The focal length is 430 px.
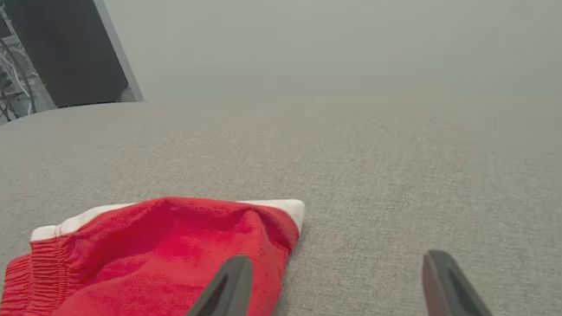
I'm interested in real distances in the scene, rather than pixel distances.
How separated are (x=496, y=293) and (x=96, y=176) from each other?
1.151ft

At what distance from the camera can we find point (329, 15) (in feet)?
2.546

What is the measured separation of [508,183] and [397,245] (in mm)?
94

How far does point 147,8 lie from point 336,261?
821 millimetres

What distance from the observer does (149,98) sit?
3.439 ft

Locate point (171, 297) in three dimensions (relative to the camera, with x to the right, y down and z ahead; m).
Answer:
(-0.051, 0.066, 0.200)

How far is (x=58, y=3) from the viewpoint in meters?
1.677

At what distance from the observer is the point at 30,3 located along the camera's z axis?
1.520 meters

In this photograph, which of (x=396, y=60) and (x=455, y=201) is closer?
(x=455, y=201)

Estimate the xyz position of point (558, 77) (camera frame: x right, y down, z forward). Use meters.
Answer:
(0.445, -0.132, 0.661)

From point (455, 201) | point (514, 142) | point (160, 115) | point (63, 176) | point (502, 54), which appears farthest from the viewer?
point (502, 54)

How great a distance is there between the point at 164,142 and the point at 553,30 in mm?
590

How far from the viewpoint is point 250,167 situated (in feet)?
1.172

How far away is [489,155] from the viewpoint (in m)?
0.303

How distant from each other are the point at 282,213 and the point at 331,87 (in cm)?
62.2

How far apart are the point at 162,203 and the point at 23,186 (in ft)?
0.844

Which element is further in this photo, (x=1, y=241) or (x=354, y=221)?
(x=1, y=241)

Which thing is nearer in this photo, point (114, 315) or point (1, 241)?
point (114, 315)

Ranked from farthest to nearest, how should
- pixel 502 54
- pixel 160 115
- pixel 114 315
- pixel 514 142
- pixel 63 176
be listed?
pixel 502 54
pixel 160 115
pixel 63 176
pixel 514 142
pixel 114 315

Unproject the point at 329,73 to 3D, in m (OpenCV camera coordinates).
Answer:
(0.092, -0.156, 0.827)

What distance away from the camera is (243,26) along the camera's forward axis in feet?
2.809

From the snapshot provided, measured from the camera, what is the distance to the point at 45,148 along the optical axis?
1.676 feet

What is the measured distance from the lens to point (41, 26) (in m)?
1.557
